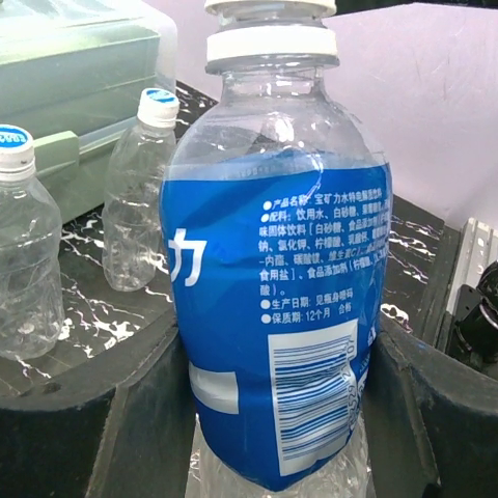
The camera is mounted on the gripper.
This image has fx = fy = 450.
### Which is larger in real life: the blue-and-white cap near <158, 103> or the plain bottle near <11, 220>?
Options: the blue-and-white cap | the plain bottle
the plain bottle

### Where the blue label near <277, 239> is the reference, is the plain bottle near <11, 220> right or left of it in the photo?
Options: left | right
left

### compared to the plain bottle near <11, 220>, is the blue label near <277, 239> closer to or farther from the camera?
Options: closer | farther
closer

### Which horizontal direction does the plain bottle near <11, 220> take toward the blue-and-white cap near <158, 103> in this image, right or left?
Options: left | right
right

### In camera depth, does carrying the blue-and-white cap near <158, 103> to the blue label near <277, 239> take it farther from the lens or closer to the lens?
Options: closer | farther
closer

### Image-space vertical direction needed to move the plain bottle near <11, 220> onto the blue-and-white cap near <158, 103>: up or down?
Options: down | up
up

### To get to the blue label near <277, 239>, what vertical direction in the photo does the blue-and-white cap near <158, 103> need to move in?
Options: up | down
down

